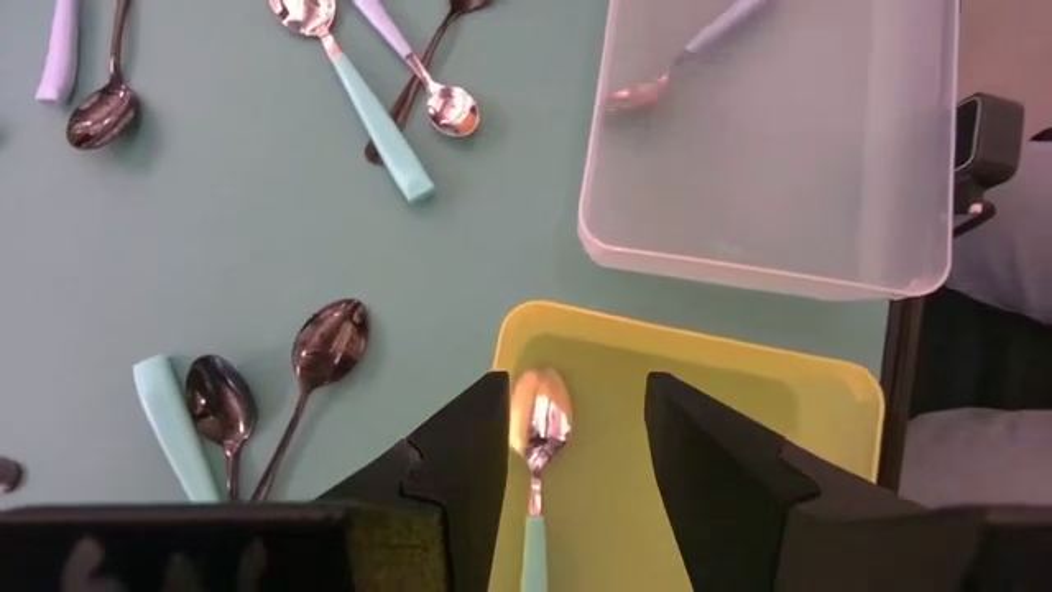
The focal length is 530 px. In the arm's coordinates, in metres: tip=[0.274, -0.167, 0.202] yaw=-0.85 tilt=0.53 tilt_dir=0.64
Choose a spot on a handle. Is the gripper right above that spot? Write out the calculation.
Handle: pixel (406, 171)
Where the gripper would land: (533, 395)
Gap right in the picture: about -0.077 m
Gap up in the picture: about 0.131 m
Picture right, in the arm's axes = (cos(yaw), sin(yaw)) = (cos(-0.85), sin(-0.85)) = (0.660, -0.751)
Picture up, in the arm's axes = (-sin(yaw), cos(yaw)) = (0.751, 0.660)
Move = gap right * picture right + gap up * picture up = -0.077 * (0.660, -0.751) + 0.131 * (0.751, 0.660) = (0.048, 0.144) m
Goal = tip + move = (0.274, -0.167) + (0.048, 0.144) = (0.322, -0.023) m
Distance to move = sqrt(0.048^2 + 0.144^2) = 0.152 m
Lined up (within 0.02 m)? 0.152 >= 0.02, so no
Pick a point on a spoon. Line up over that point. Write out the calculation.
Spoon: pixel (221, 403)
Where the gripper would land: (533, 395)
Gap right in the picture: about -0.177 m
Gap up in the picture: about -0.006 m
Picture right, in the arm's axes = (cos(yaw), sin(yaw)) = (cos(-0.85), sin(-0.85)) = (0.660, -0.751)
Picture up, in the arm's axes = (-sin(yaw), cos(yaw)) = (0.751, 0.660)
Move = gap right * picture right + gap up * picture up = -0.177 * (0.660, -0.751) + (-0.006) * (0.751, 0.660) = (-0.121, 0.129) m
Goal = tip + move = (0.274, -0.167) + (-0.121, 0.129) = (0.153, -0.038) m
Distance to move = sqrt((-0.121)^2 + 0.129^2) = 0.177 m
Lined up before the move (within 0.02 m)? 0.177 >= 0.02, so no
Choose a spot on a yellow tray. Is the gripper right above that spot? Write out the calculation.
Yellow tray: pixel (809, 395)
Where the gripper would land: (533, 395)
Gap right in the picture: about 0.159 m
Gap up in the picture: about -0.001 m
Picture right, in the arm's axes = (cos(yaw), sin(yaw)) = (cos(-0.85), sin(-0.85)) = (0.660, -0.751)
Picture up, in the arm's axes = (-sin(yaw), cos(yaw)) = (0.751, 0.660)
Move = gap right * picture right + gap up * picture up = 0.159 * (0.660, -0.751) + (-0.001) * (0.751, 0.660) = (0.104, -0.120) m
Goal = tip + move = (0.274, -0.167) + (0.104, -0.120) = (0.378, -0.287) m
Distance to move = sqrt(0.104^2 + (-0.120)^2) = 0.159 m
Lined up (within 0.02 m)? 0.159 >= 0.02, so no
